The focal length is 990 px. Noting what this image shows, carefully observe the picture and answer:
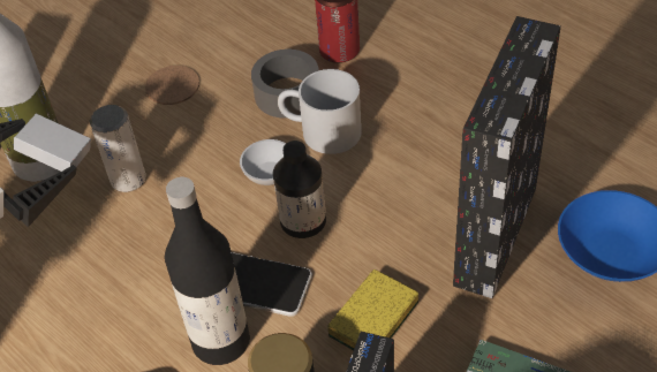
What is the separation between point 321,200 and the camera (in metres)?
1.34

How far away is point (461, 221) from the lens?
3.938 feet

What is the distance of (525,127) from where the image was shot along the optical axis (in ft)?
3.72

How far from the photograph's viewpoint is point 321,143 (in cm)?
146.2

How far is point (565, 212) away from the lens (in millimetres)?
1329

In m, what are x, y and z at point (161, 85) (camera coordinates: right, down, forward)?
(-0.266, -0.160, 1.588)

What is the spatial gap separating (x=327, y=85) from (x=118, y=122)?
32.1cm

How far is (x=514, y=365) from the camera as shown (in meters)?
1.20

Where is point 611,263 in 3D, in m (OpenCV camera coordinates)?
(0.373, 0.102, 1.313)

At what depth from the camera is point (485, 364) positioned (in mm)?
1207

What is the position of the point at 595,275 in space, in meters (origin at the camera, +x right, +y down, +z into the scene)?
(0.339, 0.114, 1.265)

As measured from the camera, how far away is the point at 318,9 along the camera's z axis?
153.5cm

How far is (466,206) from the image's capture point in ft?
3.86
